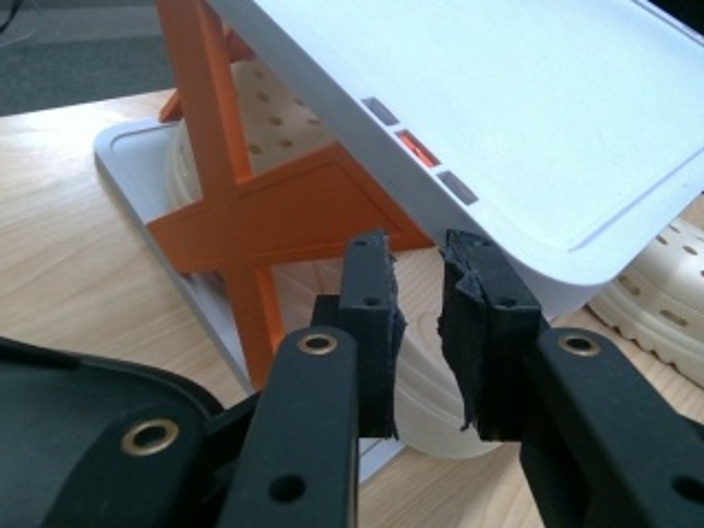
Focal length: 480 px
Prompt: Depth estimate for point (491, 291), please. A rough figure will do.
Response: Approximately 3 inches

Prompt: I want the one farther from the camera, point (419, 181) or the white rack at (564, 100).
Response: The white rack at (564, 100)

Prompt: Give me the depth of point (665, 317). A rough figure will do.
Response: Approximately 13 inches

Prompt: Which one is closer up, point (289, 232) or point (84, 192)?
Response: Point (289, 232)

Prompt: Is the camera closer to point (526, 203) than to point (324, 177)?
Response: Yes

